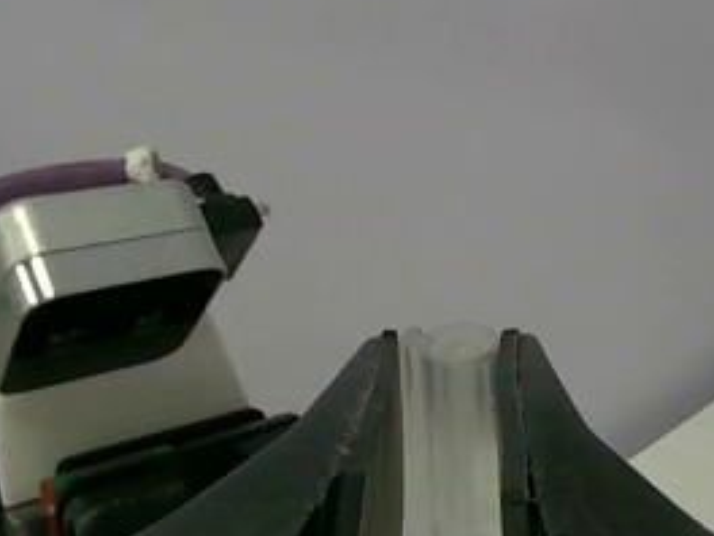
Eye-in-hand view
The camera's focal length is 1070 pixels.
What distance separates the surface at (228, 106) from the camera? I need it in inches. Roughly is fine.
25 in
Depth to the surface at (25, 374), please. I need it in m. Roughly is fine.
0.23 m
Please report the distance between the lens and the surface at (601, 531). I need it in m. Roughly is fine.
0.08 m
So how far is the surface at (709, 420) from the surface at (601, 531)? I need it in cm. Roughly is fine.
66 cm
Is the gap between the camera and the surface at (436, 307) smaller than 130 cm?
yes
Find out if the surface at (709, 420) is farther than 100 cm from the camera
no
